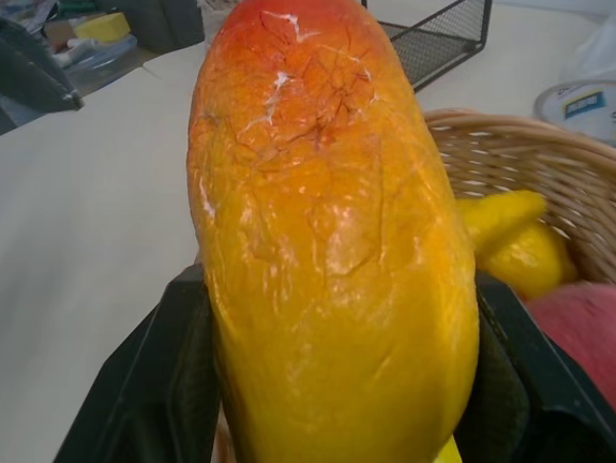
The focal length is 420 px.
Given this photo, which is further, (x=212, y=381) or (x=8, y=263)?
(x=8, y=263)

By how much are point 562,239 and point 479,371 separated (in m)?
0.186

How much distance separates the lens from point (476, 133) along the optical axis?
0.743 ft

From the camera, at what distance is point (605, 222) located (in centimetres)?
20.0

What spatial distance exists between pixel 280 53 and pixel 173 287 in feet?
0.152

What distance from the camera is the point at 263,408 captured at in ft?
0.204

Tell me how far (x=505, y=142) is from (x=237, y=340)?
20.5 cm

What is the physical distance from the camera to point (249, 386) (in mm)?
63

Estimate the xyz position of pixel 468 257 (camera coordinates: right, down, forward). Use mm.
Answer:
(26, 4, 69)

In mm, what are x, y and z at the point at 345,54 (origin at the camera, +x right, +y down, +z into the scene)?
(7, -32, 77)

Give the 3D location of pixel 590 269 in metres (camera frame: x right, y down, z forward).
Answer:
(0.142, 0.019, 0.214)

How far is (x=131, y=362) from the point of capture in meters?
0.060

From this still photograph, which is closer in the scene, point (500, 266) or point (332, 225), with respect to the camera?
point (332, 225)

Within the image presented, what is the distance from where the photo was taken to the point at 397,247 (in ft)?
0.204

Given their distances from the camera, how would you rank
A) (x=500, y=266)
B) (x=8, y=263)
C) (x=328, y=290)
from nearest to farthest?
(x=328, y=290)
(x=500, y=266)
(x=8, y=263)

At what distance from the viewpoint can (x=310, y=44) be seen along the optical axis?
77 millimetres

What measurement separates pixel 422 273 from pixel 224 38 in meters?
0.060

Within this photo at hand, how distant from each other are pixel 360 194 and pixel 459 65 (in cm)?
45.5

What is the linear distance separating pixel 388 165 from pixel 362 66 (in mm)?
21

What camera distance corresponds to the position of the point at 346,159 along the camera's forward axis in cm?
6.7

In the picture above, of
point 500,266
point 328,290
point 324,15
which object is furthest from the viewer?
point 500,266

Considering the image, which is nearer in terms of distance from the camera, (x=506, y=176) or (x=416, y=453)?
(x=416, y=453)

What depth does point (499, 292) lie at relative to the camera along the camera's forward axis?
76 mm
